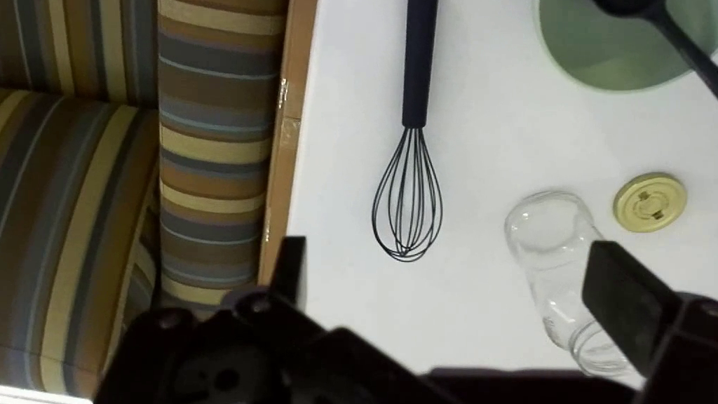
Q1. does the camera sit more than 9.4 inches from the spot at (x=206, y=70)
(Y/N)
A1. Y

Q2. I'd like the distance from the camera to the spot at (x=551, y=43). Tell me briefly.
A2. Estimated at 14.7 inches.

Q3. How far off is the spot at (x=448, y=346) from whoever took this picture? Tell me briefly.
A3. 25.0 inches, roughly.

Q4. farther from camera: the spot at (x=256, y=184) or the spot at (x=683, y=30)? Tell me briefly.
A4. The farther one is the spot at (x=256, y=184).

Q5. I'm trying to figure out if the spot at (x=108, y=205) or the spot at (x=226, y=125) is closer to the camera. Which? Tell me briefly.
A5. Should be the spot at (x=226, y=125).

